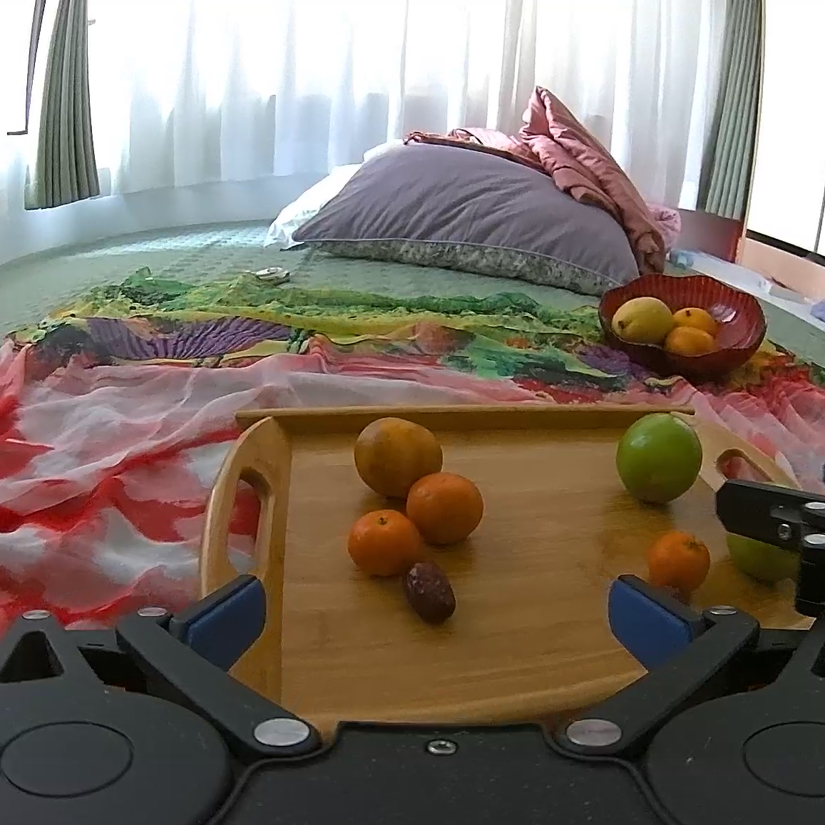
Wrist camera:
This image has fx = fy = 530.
1. Would the dark date fit inside a box that only just holds the green apple?
(A) yes (B) no
A
2. Which direction, left or right, would a camera pan that heads away from the green apple?
(A) right (B) left
B
3. Put a dot at the midpoint of the small mandarin at <679, 562> and the dark date: is the small mandarin at <679, 562> to the dot's right or left?
(A) right (B) left
A
4. Turning the picture 90 degrees anticlockwise into portrait, which half would hold the green apple, the bottom or top?
(A) bottom (B) top
B
5. If tape were laid horizontally from the left edge of the picture, which would it reach only using more tape, the small mandarin at <679, 562> or the dark date?
(A) the dark date (B) the small mandarin
B
6. Sweeping your eyes across from the left edge, would the yellow fruit at <644, 319> be seen after or before the midpoint?
(A) before (B) after
B
